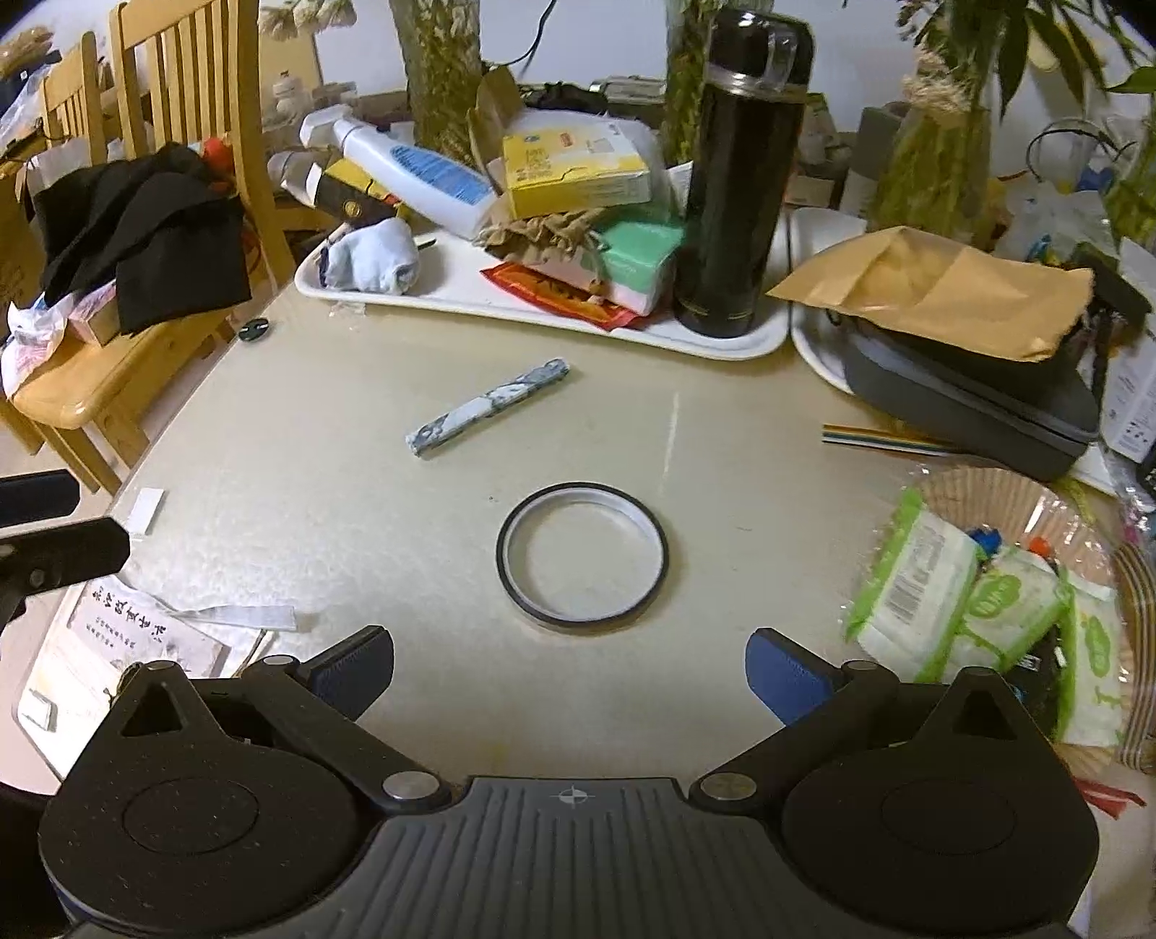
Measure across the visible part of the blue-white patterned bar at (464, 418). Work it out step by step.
True size ≈ 11.5 cm
Endpoints: (409, 448), (567, 363)
Size in pixels = √((567 - 409)² + (448 - 363)²) = 179 px
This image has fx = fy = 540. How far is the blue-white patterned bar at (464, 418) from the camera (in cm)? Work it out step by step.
Depth = focal length · true size / size in pixels = 540 · 11.5 / 179 = 34.7 cm
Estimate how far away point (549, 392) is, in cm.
34.9
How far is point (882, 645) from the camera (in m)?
0.222
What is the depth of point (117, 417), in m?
0.454
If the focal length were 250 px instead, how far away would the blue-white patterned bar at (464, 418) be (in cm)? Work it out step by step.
Depth = focal length · true size / size in pixels = 250 · 11.5 / 179 = 16.1 cm
